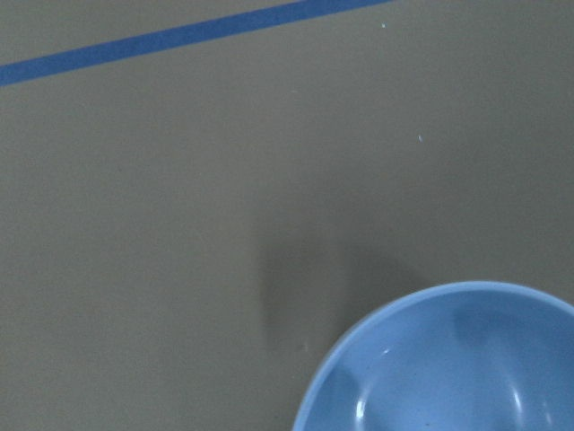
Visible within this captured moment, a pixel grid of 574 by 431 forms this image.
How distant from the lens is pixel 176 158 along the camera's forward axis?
19.9cm

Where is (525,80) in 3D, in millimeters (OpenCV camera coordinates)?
(122, -70, 212)

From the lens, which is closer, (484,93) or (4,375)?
(4,375)

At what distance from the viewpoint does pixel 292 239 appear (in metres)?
0.200

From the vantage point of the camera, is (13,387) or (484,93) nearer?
(13,387)

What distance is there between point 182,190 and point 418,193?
4.52 inches

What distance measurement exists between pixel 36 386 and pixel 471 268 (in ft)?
0.694

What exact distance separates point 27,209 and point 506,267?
0.231 m

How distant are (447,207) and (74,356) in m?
0.190

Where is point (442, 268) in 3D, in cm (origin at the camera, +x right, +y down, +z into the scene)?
(7.6, 2.5, 20.3)

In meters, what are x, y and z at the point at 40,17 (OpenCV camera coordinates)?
(-0.119, -0.096, 0.200)

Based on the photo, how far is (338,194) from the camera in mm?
203

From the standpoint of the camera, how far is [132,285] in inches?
7.65

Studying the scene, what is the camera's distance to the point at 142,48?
0.662 feet

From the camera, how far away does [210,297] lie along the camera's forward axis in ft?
0.643

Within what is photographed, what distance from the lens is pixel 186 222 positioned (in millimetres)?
198

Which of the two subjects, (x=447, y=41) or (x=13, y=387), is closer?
(x=13, y=387)

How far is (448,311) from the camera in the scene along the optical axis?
0.189 meters

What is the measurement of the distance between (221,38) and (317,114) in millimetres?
60

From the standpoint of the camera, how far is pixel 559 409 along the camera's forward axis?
0.183 meters

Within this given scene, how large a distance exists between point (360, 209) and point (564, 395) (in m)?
0.121
